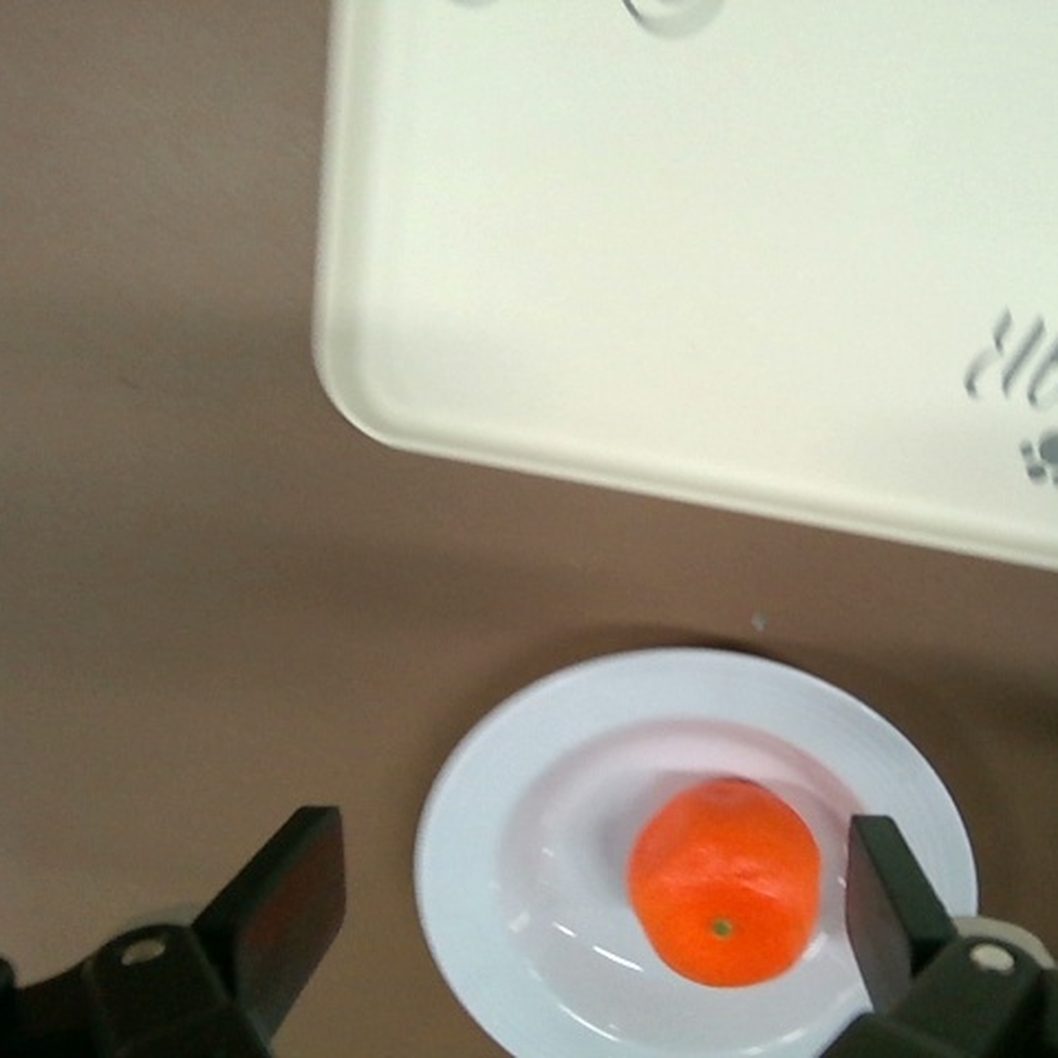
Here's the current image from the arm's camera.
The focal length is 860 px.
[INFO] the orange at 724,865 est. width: 71 millimetres
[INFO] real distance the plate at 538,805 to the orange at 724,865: 84 millimetres
